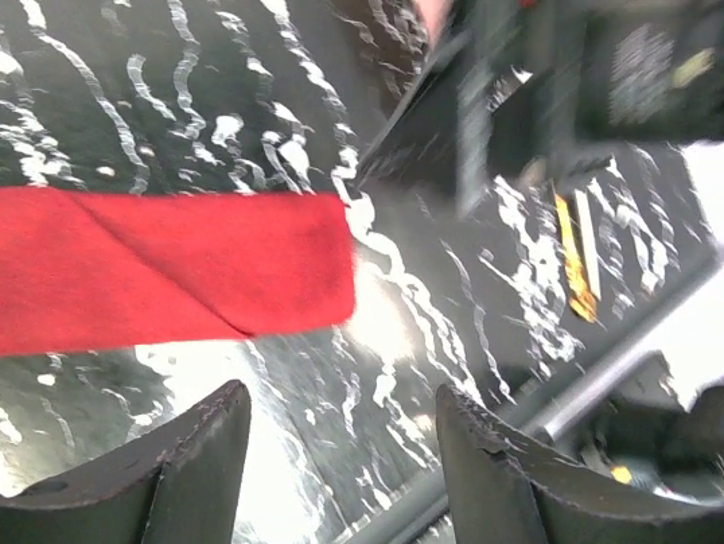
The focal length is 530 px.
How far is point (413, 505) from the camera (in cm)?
40.7
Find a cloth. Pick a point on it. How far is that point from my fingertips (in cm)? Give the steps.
Where the fingertips would meet: pixel (346, 396), depth ~ 14.9 cm
Cloth: pixel (32, 269), depth ~ 27.2 cm
Ahead = object depth - fingertip depth = 27.2 - 14.9 = 12.3 cm
Right of the fingertips ~ -16.5 cm
Down from the fingertips ~ -5.0 cm
Distance = sqrt(ahead**2 + right**2 + down**2) = sqrt(12.3**2 + (-16.5)**2 + (-5.0)**2) = 21.2 cm
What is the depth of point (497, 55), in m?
0.20
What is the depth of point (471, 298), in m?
0.43
